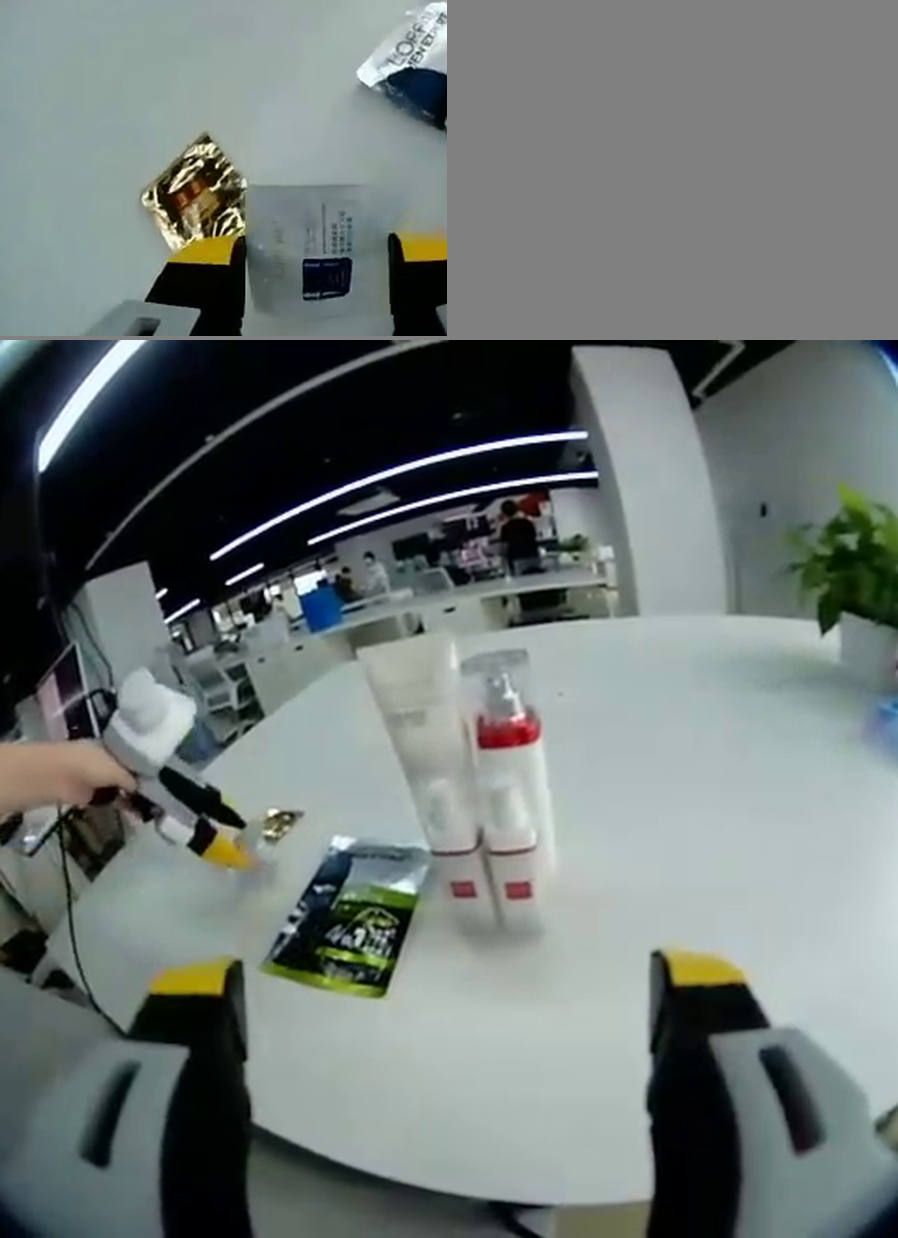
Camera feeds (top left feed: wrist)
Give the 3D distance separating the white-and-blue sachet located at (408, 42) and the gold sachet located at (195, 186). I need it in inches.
Close to 6.6in.
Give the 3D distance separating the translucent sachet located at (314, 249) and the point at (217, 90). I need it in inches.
Close to 4.8in.
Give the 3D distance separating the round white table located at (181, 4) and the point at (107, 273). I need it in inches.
Close to 8.9in.
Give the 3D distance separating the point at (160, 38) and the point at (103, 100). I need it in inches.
Close to 2.8in.
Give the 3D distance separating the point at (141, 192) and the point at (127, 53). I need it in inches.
Close to 4.9in.
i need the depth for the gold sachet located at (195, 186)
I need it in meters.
The gold sachet located at (195, 186) sits about 0.185m away.
